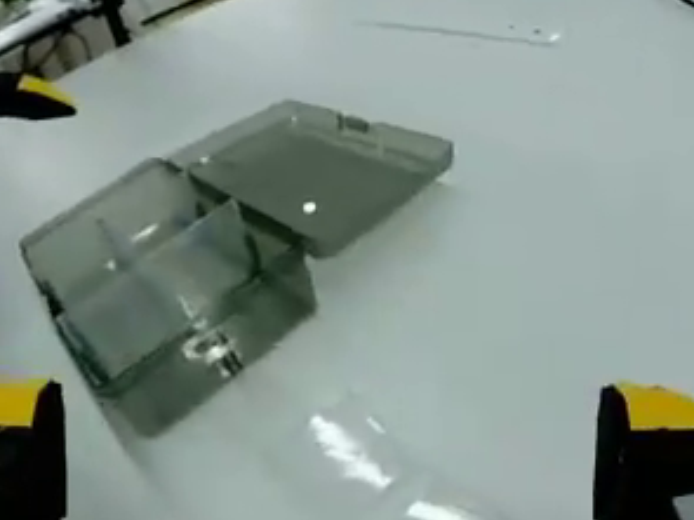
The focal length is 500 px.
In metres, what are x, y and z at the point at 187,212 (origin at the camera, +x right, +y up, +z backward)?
(-0.109, 0.030, -0.328)

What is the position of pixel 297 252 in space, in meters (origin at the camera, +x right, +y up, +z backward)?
(-0.022, 0.003, -0.223)

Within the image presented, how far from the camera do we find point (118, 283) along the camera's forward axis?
22.4 cm

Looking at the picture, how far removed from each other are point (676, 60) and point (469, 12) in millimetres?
281

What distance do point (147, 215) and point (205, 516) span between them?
0.708ft

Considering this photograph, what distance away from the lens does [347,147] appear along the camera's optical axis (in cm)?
32.4

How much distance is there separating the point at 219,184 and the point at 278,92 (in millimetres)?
207

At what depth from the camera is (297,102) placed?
371 mm

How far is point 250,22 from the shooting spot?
73.3 centimetres

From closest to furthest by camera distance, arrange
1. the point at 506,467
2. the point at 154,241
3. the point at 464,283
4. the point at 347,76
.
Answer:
the point at 506,467, the point at 464,283, the point at 154,241, the point at 347,76

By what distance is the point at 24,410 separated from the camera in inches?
3.27

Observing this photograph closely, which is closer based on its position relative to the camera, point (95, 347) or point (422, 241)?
point (95, 347)

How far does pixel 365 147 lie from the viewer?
0.32m

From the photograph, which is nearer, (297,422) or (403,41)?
(297,422)

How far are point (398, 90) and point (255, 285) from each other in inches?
11.19

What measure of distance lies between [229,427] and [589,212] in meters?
0.22

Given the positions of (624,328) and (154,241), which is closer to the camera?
(624,328)

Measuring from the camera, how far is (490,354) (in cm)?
21.7

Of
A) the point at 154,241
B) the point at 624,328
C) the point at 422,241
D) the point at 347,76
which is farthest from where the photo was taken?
the point at 347,76

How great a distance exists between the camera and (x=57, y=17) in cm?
74.4

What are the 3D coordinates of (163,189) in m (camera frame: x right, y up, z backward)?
(-0.126, 0.046, -0.325)

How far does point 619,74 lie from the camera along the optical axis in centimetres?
37.8

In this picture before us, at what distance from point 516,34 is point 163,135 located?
38.9cm
